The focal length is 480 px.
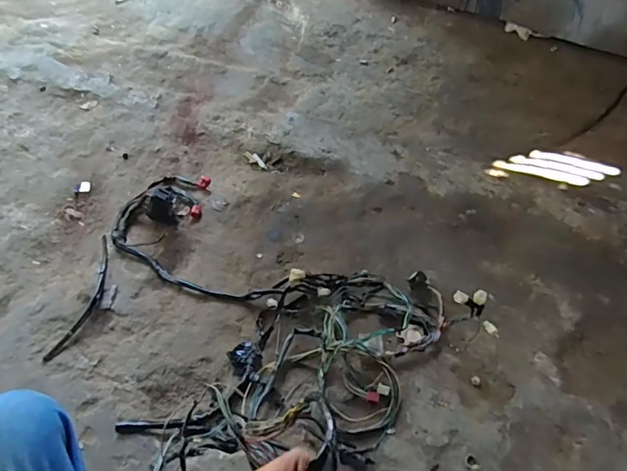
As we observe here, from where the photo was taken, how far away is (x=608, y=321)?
95.5 centimetres

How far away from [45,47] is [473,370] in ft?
4.776

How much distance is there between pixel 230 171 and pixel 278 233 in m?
0.233

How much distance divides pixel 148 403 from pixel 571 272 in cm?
87.9

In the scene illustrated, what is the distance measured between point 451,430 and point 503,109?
94.9 centimetres

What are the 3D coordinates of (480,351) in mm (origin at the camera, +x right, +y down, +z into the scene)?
(315, 218, 901)

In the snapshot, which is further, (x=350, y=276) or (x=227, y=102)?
(x=227, y=102)

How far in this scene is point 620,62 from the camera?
151.4cm

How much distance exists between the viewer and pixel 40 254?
99.6cm

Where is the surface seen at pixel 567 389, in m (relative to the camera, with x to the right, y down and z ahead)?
(0.460, 0.279, 0.865)

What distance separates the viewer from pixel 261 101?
53.29 inches

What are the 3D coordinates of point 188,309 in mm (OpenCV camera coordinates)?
(-243, 144, 930)

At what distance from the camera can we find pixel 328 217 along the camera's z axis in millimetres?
1096

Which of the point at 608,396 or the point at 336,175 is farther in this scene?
the point at 336,175

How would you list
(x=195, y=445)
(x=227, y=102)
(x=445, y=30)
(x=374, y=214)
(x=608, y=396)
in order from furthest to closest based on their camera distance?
(x=445, y=30), (x=227, y=102), (x=374, y=214), (x=608, y=396), (x=195, y=445)

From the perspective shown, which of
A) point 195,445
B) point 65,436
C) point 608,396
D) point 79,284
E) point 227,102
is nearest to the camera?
point 65,436

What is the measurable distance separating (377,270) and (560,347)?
379mm

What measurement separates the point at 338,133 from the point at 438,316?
56.6 centimetres

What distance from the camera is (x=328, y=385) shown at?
2.745ft

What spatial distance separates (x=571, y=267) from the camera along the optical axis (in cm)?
102.8

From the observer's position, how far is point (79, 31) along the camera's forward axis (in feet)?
4.936

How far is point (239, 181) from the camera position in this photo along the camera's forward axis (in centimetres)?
115.0

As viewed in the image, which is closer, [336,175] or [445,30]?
[336,175]
